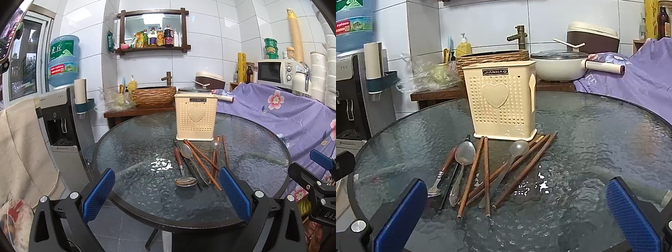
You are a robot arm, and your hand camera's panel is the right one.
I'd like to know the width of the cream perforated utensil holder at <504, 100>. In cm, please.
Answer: 13.7
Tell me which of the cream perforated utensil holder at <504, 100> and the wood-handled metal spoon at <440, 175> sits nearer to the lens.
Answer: wood-handled metal spoon
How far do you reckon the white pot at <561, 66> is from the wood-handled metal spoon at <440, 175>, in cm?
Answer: 75.2
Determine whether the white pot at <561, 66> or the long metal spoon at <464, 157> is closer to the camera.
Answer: long metal spoon
